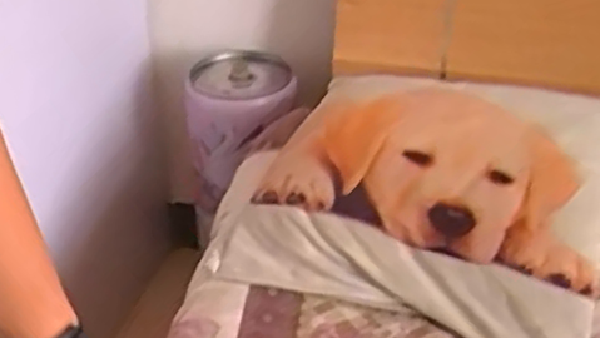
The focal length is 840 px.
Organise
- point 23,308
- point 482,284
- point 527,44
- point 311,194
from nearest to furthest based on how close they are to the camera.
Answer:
point 23,308
point 482,284
point 311,194
point 527,44

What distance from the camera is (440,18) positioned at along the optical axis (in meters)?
1.111

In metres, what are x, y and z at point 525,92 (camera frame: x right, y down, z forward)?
(0.266, -0.091, 1.001)

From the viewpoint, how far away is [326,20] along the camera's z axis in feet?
3.963

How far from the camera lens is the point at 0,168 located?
0.443m

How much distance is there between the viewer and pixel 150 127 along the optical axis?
4.873ft

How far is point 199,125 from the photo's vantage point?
123.6cm

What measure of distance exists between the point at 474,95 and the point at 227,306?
0.405m

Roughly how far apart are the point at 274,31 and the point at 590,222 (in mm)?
567

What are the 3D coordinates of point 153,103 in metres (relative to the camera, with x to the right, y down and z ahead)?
(-0.256, -0.115, 1.467)

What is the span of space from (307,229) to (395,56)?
35.6cm

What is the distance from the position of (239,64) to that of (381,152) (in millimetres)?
419

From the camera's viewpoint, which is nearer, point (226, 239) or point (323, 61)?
point (226, 239)

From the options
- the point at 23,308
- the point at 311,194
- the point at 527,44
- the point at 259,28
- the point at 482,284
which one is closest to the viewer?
the point at 23,308

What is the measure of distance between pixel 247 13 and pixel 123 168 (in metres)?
0.422

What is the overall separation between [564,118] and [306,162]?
300 mm

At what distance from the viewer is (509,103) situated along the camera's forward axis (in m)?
1.006

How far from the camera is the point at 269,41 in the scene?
1.265 metres

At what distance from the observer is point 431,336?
84.6 centimetres

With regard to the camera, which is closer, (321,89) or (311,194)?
(311,194)

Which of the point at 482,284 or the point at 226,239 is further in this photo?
the point at 226,239

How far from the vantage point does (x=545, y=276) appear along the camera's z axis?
852mm

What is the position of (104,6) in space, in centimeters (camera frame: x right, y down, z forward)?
(-33.2, -27.6, 142.5)
